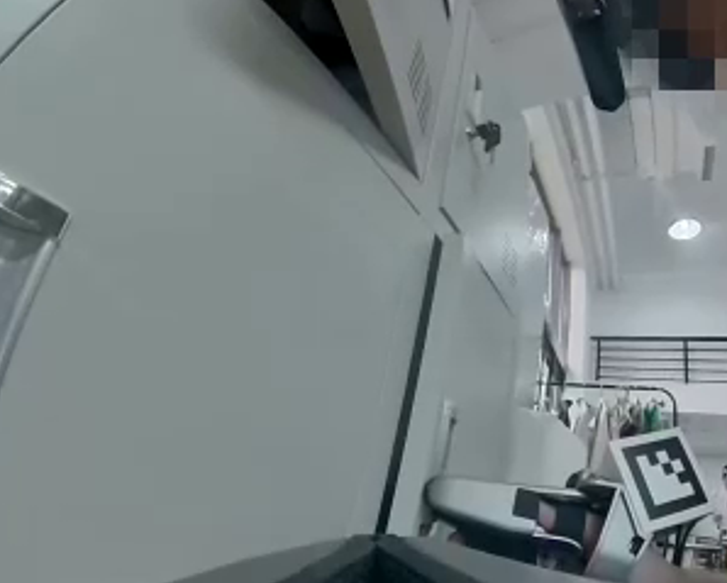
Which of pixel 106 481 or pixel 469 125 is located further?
pixel 469 125

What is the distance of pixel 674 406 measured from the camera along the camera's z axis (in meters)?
1.67

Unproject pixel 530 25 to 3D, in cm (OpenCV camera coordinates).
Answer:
(69.6, -115.4, 136.3)

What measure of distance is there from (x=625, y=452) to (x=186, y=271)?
0.28m

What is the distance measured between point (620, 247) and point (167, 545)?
6.52 m

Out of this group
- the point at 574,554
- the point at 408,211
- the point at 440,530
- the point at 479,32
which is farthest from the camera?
the point at 479,32

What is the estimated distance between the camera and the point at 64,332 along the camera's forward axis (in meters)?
0.11

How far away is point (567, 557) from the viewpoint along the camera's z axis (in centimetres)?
18.5

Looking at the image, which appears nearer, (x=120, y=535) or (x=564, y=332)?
(x=120, y=535)

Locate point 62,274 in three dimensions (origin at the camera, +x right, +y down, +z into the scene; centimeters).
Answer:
(-10.8, -1.0, 11.3)

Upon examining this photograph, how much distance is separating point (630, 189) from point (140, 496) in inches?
229.14

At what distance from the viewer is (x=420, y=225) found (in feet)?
1.05

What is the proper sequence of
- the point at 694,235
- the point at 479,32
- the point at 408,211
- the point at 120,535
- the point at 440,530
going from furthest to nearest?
the point at 694,235 → the point at 479,32 → the point at 408,211 → the point at 440,530 → the point at 120,535

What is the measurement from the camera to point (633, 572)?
148mm

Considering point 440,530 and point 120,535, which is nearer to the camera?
point 120,535

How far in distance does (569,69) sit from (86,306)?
68.41 inches

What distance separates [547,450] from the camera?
466 mm

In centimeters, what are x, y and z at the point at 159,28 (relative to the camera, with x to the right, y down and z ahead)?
(-9.6, -12.9, 14.9)

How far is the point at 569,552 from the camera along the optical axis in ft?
0.60

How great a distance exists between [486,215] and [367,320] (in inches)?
11.14

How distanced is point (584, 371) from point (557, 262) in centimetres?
170.5

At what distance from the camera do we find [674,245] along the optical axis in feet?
15.26

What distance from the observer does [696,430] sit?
13.398 ft
